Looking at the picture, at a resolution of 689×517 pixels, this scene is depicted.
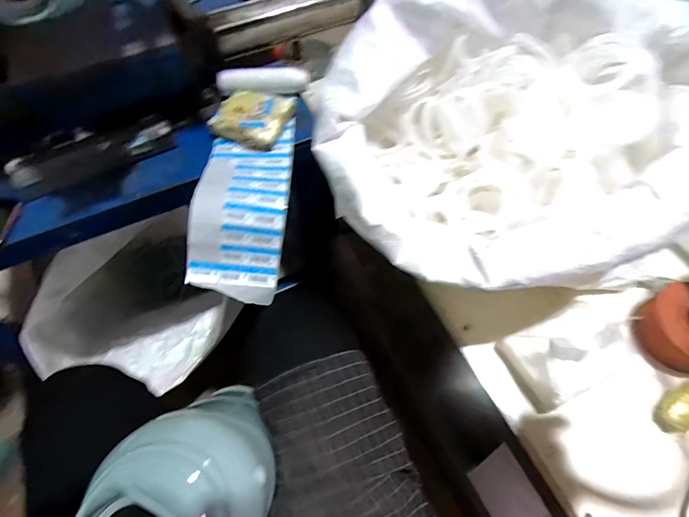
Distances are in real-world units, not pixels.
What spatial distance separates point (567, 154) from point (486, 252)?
131 mm

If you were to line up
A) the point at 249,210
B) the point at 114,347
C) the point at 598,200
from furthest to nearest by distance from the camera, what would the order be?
the point at 114,347, the point at 249,210, the point at 598,200

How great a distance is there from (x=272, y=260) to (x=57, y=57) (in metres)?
0.42

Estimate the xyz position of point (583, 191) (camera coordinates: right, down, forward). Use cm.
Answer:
(22.1, -6.2, 35.5)

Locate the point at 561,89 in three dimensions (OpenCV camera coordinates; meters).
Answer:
(0.217, -0.170, 0.386)

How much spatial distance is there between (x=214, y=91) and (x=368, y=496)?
594 millimetres

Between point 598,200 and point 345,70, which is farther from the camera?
point 345,70

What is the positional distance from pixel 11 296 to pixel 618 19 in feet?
4.86

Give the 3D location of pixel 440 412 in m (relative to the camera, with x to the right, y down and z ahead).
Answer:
(0.236, 0.379, 0.947)

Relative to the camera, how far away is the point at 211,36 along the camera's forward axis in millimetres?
560

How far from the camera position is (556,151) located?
0.39 meters

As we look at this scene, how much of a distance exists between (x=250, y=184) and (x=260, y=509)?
36.1cm

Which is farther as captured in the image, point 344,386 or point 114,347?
point 114,347

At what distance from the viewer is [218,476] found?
30.2 cm

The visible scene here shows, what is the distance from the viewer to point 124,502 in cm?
26.5

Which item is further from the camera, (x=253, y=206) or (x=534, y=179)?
(x=253, y=206)

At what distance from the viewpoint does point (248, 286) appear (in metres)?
0.50

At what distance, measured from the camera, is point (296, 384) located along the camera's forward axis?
1.393 ft

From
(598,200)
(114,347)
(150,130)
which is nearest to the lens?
(598,200)

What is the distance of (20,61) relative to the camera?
0.51 meters

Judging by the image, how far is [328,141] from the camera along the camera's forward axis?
37.7 cm

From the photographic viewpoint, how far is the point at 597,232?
33.8cm

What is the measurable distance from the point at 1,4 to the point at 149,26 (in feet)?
0.54
